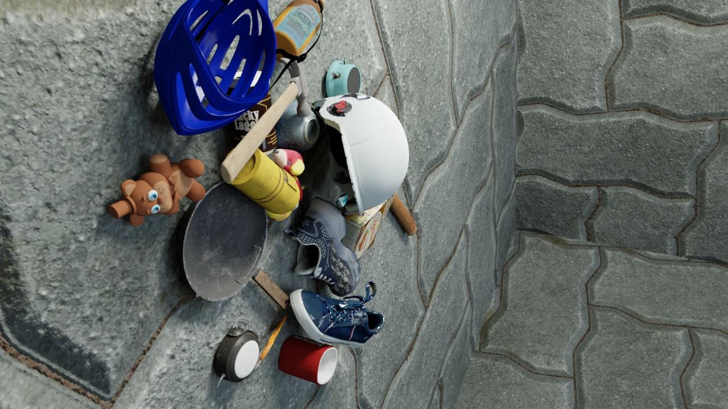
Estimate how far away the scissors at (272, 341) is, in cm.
103.9
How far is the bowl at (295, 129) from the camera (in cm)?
99.8
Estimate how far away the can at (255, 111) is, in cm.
84.7
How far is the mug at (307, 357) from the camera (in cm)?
113.4
